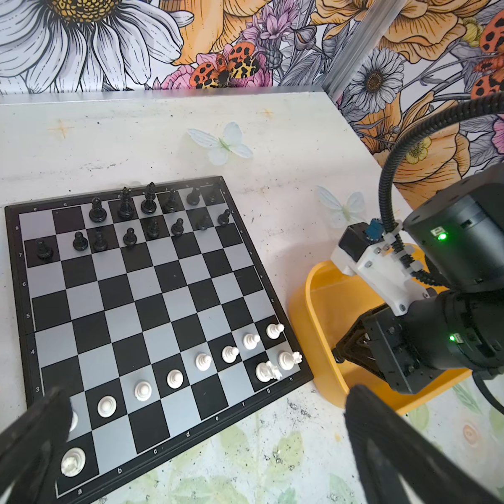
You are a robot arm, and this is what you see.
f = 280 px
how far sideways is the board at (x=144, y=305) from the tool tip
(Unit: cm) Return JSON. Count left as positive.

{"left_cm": 7.1}

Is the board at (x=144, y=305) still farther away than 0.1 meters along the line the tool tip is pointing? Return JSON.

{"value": true}

